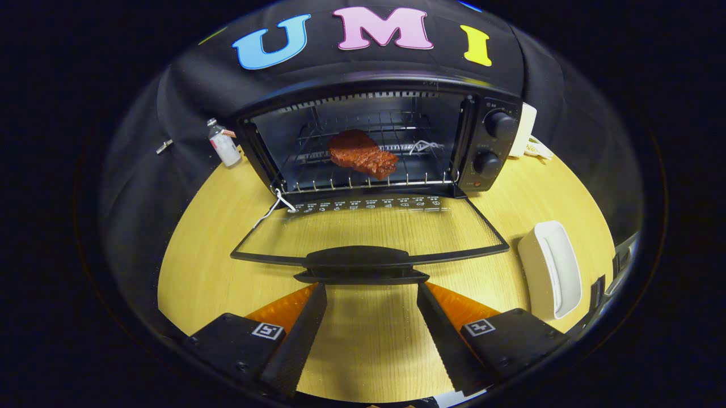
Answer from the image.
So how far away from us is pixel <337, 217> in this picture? 265 mm.
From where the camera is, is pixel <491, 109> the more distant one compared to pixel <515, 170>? No.
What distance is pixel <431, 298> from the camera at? 112 mm.
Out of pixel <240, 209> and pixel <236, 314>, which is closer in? Pixel <236, 314>.
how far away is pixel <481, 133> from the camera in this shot 159 mm.
